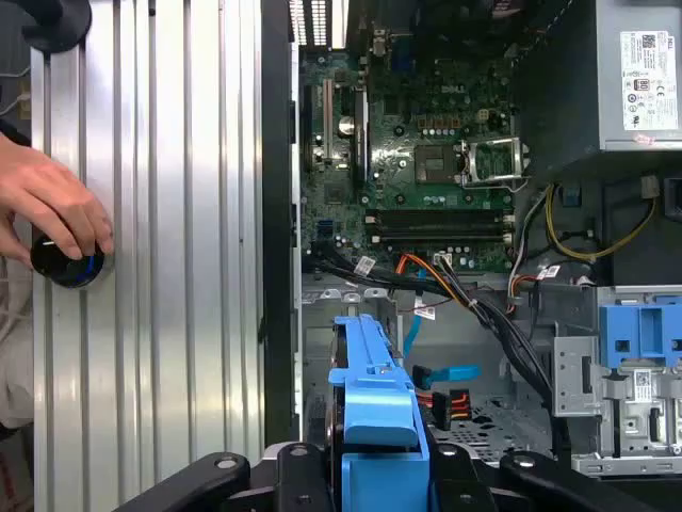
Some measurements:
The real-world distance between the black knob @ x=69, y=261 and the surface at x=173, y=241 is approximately 10.2 cm.
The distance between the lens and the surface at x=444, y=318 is 47.8 cm.
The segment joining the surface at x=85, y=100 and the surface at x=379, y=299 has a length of 41.3 cm.
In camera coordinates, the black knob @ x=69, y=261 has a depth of 42.4 cm.
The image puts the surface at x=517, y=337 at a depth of 38.2 cm.
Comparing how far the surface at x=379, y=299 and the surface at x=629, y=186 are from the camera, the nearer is the surface at x=379, y=299.
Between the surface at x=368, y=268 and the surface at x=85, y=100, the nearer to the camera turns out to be the surface at x=368, y=268.
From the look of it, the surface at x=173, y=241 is 47.5 cm from the camera.
